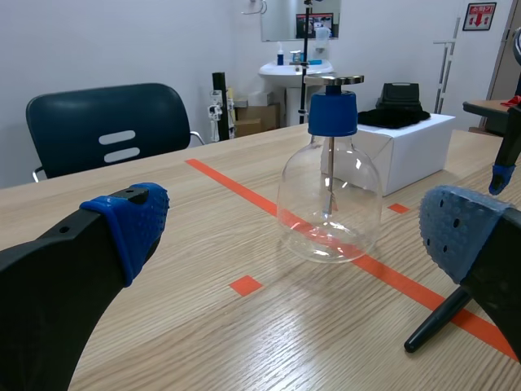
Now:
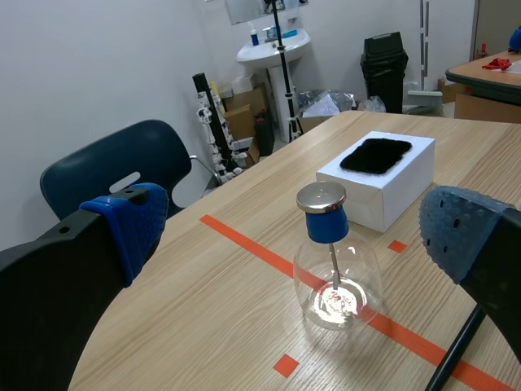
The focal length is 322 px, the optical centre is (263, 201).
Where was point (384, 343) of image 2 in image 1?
[371, 282]
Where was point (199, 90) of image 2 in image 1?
[215, 88]
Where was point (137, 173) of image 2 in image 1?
[133, 132]
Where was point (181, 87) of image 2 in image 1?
[198, 80]
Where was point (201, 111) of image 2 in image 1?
[212, 107]
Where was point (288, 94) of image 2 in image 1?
[301, 110]
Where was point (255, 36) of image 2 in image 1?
[281, 56]
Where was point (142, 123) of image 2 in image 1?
[151, 85]
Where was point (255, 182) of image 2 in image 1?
[253, 144]
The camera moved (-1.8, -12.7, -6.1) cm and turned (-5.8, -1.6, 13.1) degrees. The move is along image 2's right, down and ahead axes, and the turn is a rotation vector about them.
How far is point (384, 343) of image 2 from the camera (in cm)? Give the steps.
In image 1: (371, 282)
Lens distortion: small
Corrected for the turn = (371, 282) rotated by (5.8, 1.6, -13.1) degrees = (391, 222)
Shift in y = 222 - 343 = -121 px
Pixels from centre = 222 - 201 = 21 px
Depth = (focal length * move down - pixels from centre * move ahead) / shift = (322 * (-12.7) - 21 * (-6.1)) / (-121) = (-4089.4 - (-128.1)) / (-121) = -3961.3 / (-121) = 32.7 cm
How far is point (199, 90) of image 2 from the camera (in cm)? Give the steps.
In image 1: (215, 88)
Lens distortion: small
Corrected for the turn = (215, 88) rotated by (5.8, 1.6, -13.1) degrees = (193, 64)
Shift in y = 64 - 90 = -26 px
Pixels from centre = 64 - 201 = -137 px
Depth = (focal length * move down - pixels from centre * move ahead) / shift = (322 * (-12.7) - (-137) * (-6.1)) / (-26) = (-4089.4 - 835.7) / (-26) = -4925.1 / (-26) = 189.4 cm
